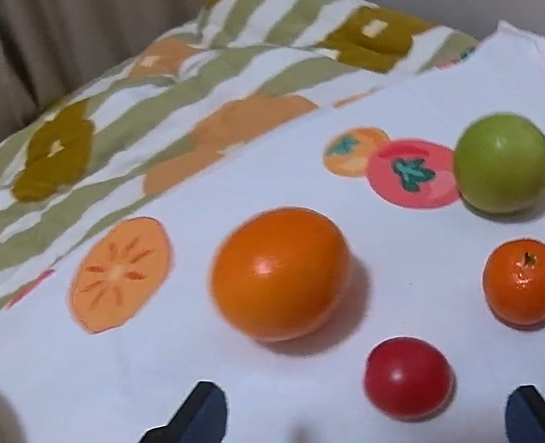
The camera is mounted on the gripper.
camera distance: pixel [459, 222] less than pixel [527, 145]? (Y/N)
N
Estimate how far from the lens pixel [63, 354] is.
0.222 m
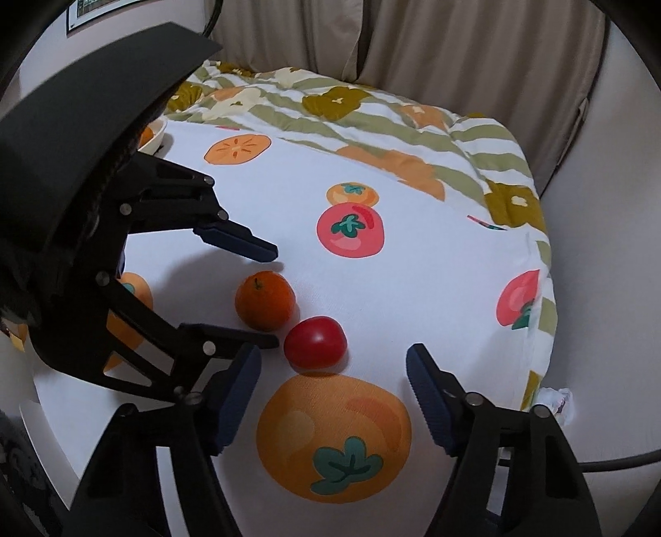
Estimate how far from the lens pixel [211, 282] is.
0.173 m
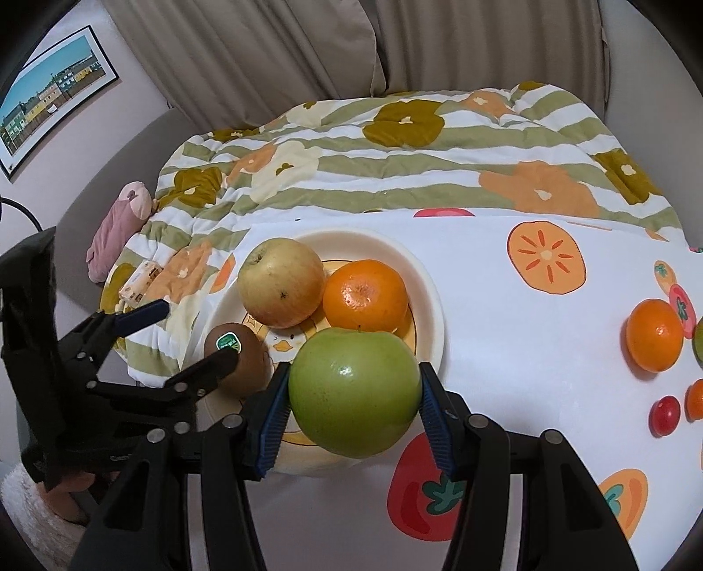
Estimate how far from the lens pixel [127, 330] is.
0.158 m
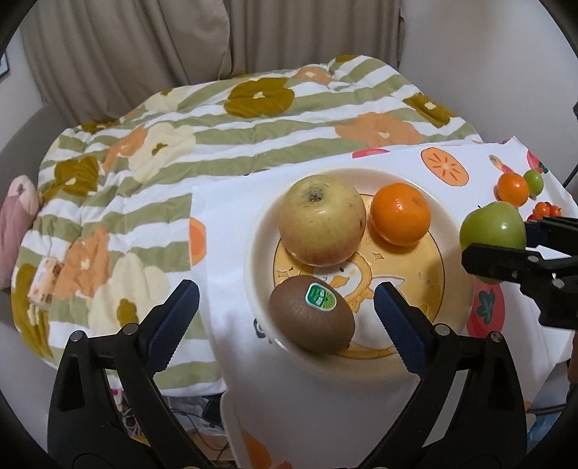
Estimate how far from the lens pixel [289, 163] is.
0.551 m
